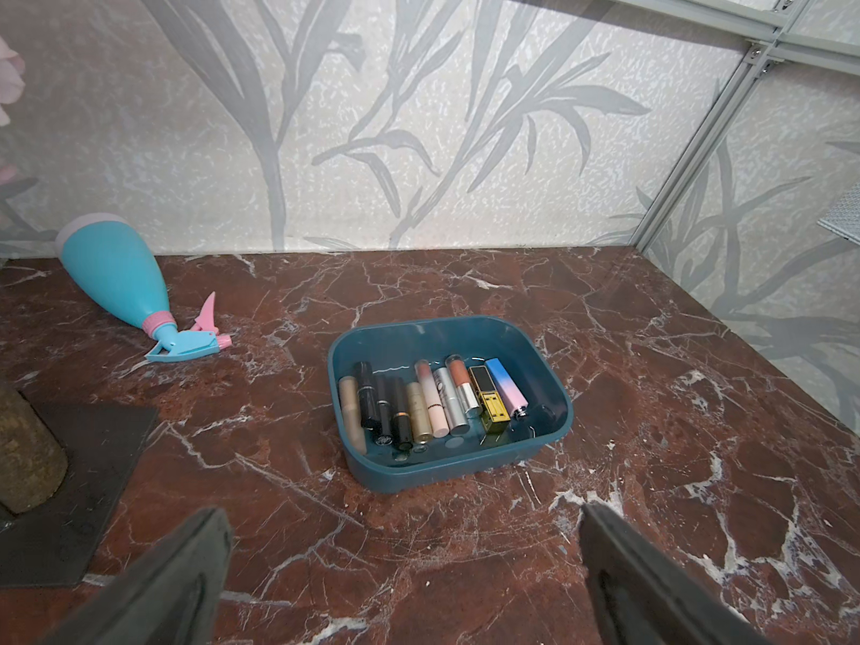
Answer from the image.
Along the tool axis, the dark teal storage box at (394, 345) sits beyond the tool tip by 31.0 cm.
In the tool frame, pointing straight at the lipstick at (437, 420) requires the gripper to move down.
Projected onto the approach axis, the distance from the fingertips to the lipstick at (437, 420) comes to 24.4 cm.
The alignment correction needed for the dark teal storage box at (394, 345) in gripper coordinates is 0.7 cm left and 13.2 cm down.
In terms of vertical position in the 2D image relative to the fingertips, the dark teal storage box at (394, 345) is further up.
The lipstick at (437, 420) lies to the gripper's right.
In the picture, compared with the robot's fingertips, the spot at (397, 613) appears lower.
